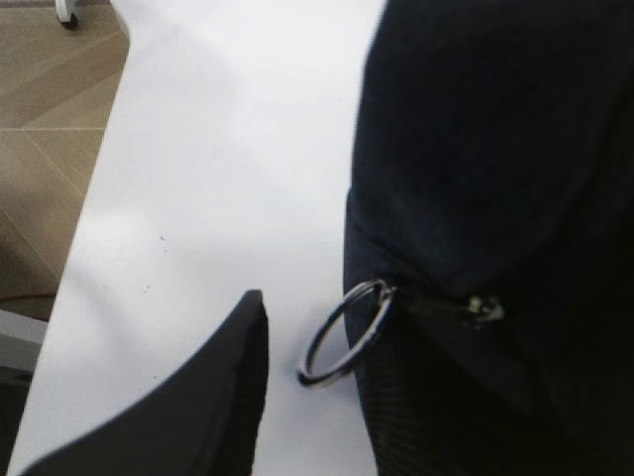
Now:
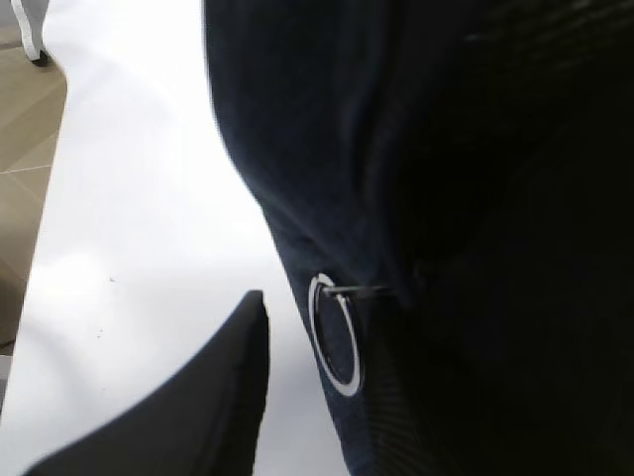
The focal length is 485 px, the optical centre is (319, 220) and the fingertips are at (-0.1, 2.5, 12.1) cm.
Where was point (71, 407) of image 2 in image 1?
[112, 356]
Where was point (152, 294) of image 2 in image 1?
[201, 257]
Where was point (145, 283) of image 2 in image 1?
[195, 245]
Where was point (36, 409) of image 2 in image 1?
[76, 355]
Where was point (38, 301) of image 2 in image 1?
[85, 250]
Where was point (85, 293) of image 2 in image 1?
[134, 247]
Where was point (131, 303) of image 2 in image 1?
[180, 264]
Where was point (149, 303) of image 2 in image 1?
[198, 266]
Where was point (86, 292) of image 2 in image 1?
[135, 247]
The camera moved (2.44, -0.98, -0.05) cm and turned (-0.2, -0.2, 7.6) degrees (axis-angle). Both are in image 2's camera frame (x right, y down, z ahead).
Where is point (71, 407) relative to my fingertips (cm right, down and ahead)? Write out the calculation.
Match in image 1: (112, 356)
Lens distortion: small
Corrected for the turn = (112, 356) rotated by (0.2, 0.2, -7.6) degrees = (134, 380)
Shift in x = 134 - 71 = 63 px
Pixels from centre = 134 - 319 = -185 px
Depth = (focal length · move right - pixels from centre · move ahead) / shift = (485 · 2.44 - (-185) · (-0.05)) / 63 = (1183.4 - 9.25) / 63 = 1174.15 / 63 = 18.6 cm
Right of the camera = (x - centre x) · depth / focal length = (71 - 319) · 18.6 / 485 = -9.5 cm
Down from the camera = (y - centre y) · depth / focal length = (407 - 220) · 18.6 / 485 = 7.2 cm
Offset = (right, down, depth) - fingertips = (-9.5, 7.2, 18.6) - (-0.1, 2.5, 12.1) = (-9.4, 4.7, 6.5) cm
Would the fingertips close on that exact spot? no
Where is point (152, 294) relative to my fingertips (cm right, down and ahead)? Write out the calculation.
Match in image 1: (201, 257)
Lens distortion: small
Corrected for the turn = (201, 257) rotated by (0.2, 0.2, -7.6) degrees = (209, 270)
Shift in x = 209 - 152 = 57 px
Pixels from centre = 209 - 319 = -110 px
Depth = (focal length · move right - pixels from centre · move ahead) / shift = (485 · 2.44 - (-110) · (-0.05)) / 57 = (1183.4 - 5.5) / 57 = 1177.9 / 57 = 20.7 cm
Right of the camera = (x - centre x) · depth / focal length = (152 - 319) · 20.7 / 485 = -7.1 cm
Down from the camera = (y - centre y) · depth / focal length = (294 - 220) · 20.7 / 485 = 3.2 cm
Offset = (right, down, depth) - fingertips = (-7.1, 3.2, 20.7) - (-0.1, 2.5, 12.1) = (-7.0, 0.7, 8.6) cm
Would the fingertips close on that exact spot? no
